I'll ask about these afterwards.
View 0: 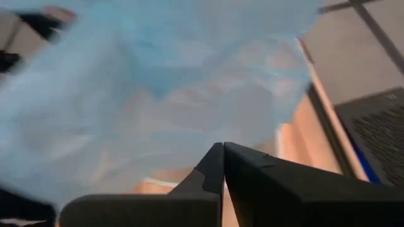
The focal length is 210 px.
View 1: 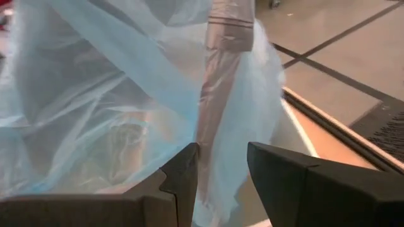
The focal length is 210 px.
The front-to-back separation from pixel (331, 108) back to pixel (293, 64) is 0.49 m.
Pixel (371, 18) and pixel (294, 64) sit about 0.92 m from each other.
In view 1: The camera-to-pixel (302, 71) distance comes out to 1.82 m.
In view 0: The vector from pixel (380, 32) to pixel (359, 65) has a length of 0.36 m.
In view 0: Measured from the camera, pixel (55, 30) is 0.63 m away.
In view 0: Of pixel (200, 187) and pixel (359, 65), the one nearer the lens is pixel (200, 187).
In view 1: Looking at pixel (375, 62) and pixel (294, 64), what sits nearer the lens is pixel (375, 62).
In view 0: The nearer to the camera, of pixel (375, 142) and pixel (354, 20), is pixel (375, 142).
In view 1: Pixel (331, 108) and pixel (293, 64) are 0.66 m apart.
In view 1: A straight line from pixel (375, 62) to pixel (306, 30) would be 0.83 m long.
